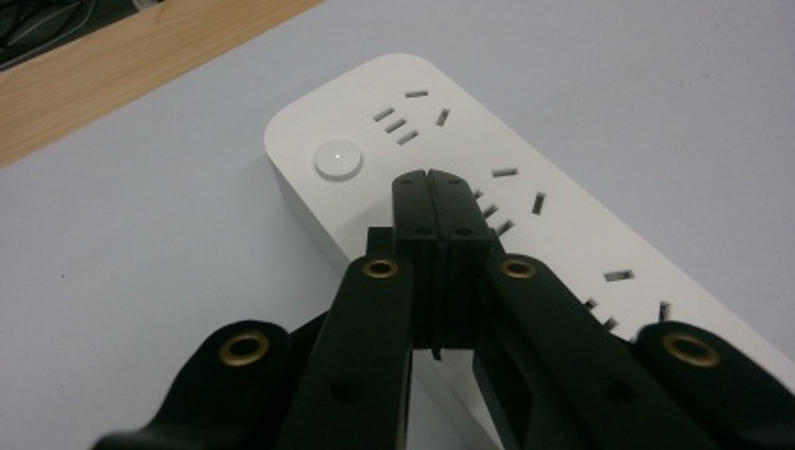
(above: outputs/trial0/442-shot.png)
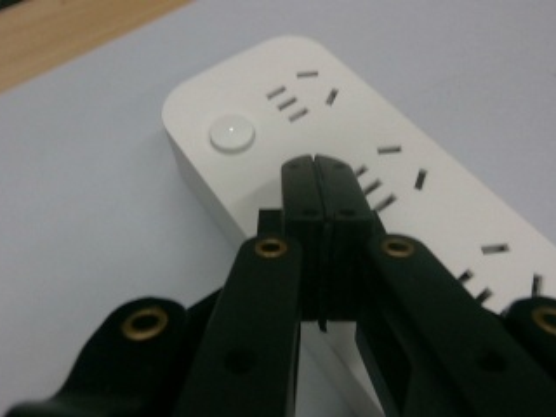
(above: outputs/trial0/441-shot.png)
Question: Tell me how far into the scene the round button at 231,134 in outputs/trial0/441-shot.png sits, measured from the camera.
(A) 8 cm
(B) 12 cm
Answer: (B)

